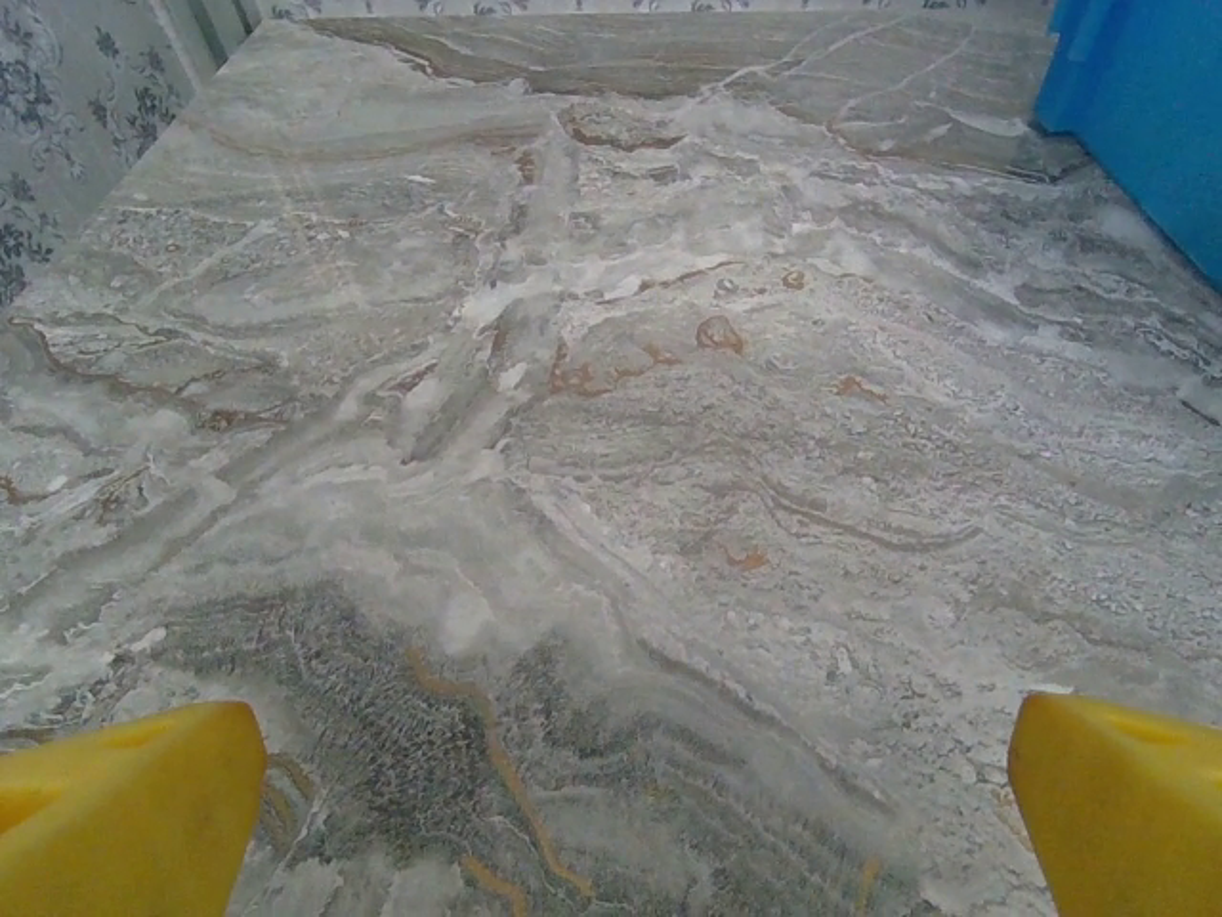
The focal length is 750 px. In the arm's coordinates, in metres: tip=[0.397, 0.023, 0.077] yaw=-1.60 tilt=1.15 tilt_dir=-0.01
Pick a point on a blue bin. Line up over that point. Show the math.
Blue bin: at (1135, 75)
Where the gripper would land: (643, 853)
Gap right in the image ≈ 0.158 m
Gap up in the image ≈ 0.211 m
Image right, in the arm's axes = (cos(yaw), sin(yaw)) = (cos(-1.60), sin(-1.60)) = (-0.029, -1.000)
Image up, in the arm's axes = (-sin(yaw), cos(yaw)) = (1.000, -0.029)
Move = gap right * image right + gap up * image up = 0.158 * (-0.029, -1.000) + 0.211 * (1.000, -0.029) = (0.206, -0.164) m
Goal = tip + move = (0.397, 0.023) + (0.206, -0.164) = (0.603, -0.141) m
Length of the move = sqrt(0.206^2 + (-0.164)^2) = 0.263 m
Lined up before the move (within 0.02 m)? 0.263 >= 0.02, so no
